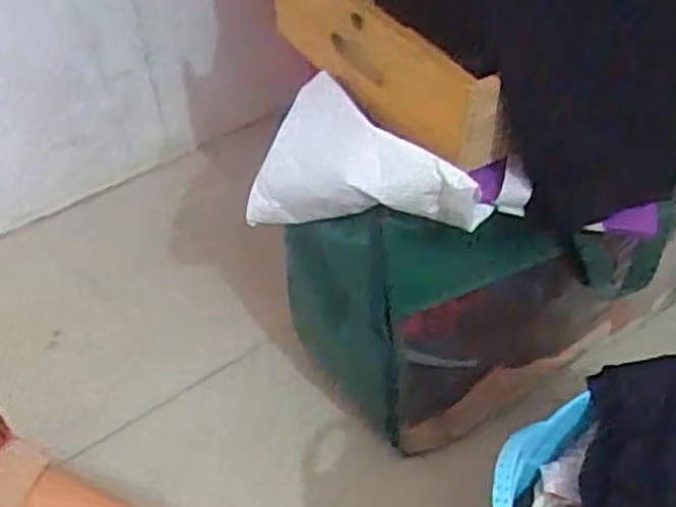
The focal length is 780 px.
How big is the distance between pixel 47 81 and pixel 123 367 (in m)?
0.471

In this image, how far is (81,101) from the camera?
4.174 ft

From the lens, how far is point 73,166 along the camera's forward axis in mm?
1308

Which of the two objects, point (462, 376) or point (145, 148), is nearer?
point (462, 376)

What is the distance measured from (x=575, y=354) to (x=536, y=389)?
0.075 meters

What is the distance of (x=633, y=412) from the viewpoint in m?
0.719

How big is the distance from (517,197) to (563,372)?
0.451 m

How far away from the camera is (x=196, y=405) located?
3.785 ft

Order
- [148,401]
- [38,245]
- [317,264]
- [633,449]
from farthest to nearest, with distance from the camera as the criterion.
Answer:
[38,245]
[148,401]
[317,264]
[633,449]

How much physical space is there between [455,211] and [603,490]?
0.913ft

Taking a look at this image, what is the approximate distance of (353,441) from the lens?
42.61 inches

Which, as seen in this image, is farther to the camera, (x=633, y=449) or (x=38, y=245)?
(x=38, y=245)

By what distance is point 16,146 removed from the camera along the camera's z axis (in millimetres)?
1264

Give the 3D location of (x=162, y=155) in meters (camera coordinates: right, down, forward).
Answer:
(-0.306, -0.170, 1.359)

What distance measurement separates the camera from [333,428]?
1092 millimetres

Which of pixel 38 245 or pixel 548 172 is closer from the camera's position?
pixel 548 172

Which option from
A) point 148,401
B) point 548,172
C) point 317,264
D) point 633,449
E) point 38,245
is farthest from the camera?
point 38,245

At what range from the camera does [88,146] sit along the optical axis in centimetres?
130.8

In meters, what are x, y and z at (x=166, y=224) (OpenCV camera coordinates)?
(-0.289, -0.050, 1.313)

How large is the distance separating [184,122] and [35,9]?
0.973ft

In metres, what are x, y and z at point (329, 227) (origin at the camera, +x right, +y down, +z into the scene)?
(-0.009, -0.028, 0.821)

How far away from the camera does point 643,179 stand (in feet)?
2.573

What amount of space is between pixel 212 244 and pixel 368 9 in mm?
593
